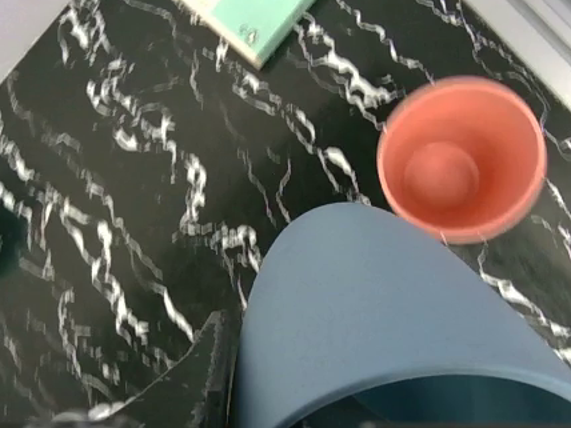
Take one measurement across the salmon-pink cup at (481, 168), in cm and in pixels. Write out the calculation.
True size ≈ 9.0 cm
Endpoints: (393, 115), (536, 201)
Size in pixels = √((536 − 393)² + (201 − 115)²) = 167 px
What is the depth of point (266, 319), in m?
0.123
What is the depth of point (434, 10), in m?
0.404
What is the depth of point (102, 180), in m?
0.486
